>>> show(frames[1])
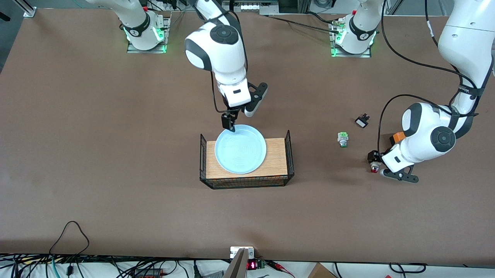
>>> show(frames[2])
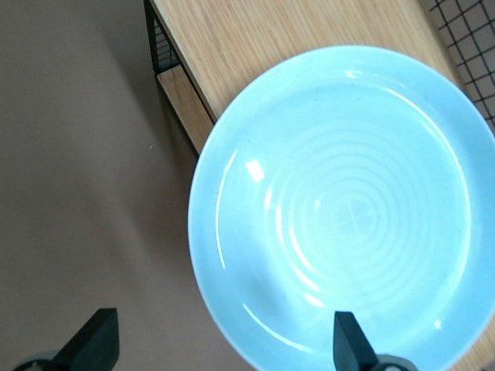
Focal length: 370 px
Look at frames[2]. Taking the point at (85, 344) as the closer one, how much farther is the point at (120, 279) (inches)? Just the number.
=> 8.4
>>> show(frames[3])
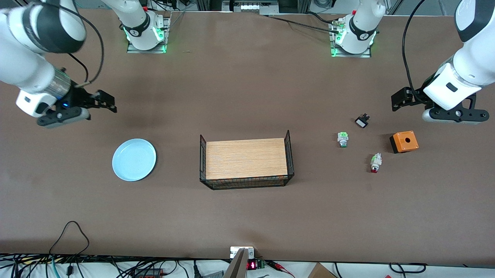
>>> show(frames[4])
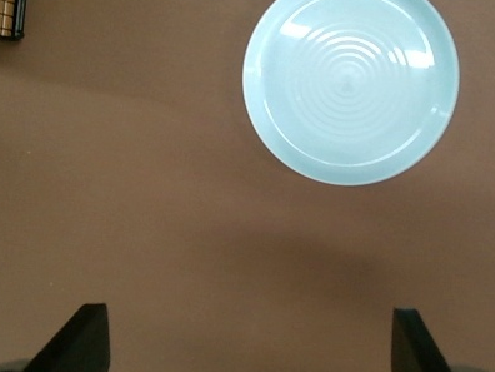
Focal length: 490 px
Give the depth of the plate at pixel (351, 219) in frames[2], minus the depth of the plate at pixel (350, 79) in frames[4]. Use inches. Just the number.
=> -8.4
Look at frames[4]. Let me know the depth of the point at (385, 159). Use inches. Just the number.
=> 16.6
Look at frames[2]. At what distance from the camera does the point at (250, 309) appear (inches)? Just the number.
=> 7.5
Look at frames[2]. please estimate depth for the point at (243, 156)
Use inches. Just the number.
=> 7.5
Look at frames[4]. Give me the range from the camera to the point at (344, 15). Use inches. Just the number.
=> 16.0
